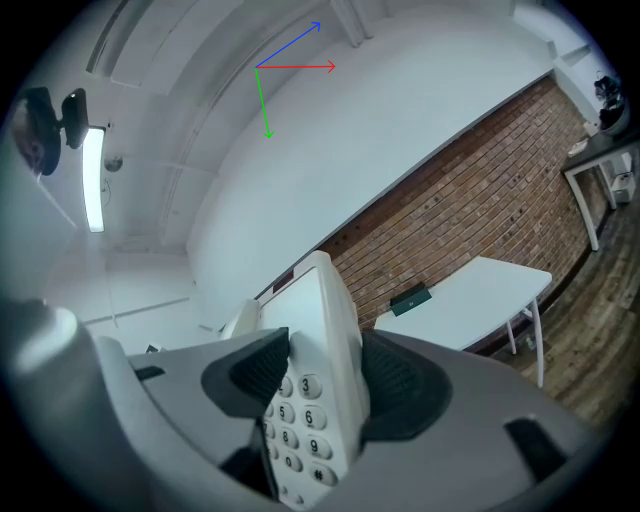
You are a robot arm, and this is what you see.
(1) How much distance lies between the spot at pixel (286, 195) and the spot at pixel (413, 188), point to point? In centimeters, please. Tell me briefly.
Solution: roughly 93.1 centimetres
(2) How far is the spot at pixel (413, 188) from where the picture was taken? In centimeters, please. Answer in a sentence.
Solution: I'd estimate 87.0 centimetres.
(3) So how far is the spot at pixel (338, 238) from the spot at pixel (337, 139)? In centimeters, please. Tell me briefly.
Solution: Estimated: 72.9 centimetres.
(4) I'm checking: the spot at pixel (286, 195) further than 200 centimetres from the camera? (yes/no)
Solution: No.
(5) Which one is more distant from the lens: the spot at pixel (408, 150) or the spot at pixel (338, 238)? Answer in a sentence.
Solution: I think the spot at pixel (338, 238).
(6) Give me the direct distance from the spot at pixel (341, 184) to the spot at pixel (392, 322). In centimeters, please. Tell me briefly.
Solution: About 93.6 centimetres, straight-line.
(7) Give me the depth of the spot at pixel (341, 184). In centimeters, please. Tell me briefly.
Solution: Around 93.9 centimetres.
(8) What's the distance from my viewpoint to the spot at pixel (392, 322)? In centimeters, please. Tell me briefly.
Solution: Roughly 83.9 centimetres from the viewpoint.
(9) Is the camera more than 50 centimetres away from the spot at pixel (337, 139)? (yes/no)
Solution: Yes.
